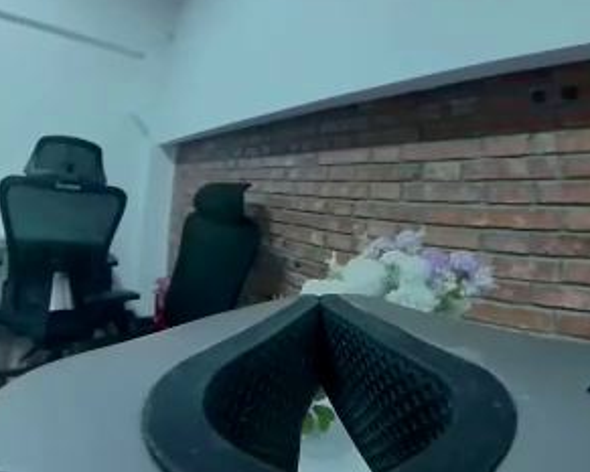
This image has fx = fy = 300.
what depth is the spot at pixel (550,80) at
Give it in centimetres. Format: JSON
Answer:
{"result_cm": 52.3}
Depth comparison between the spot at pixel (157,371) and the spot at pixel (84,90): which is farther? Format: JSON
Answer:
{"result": "spot at pixel (84,90)"}
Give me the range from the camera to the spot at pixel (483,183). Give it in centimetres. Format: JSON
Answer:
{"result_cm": 69.0}
